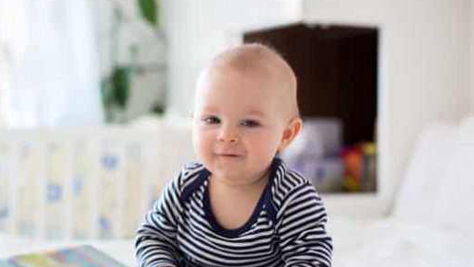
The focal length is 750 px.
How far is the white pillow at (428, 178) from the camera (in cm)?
211.9
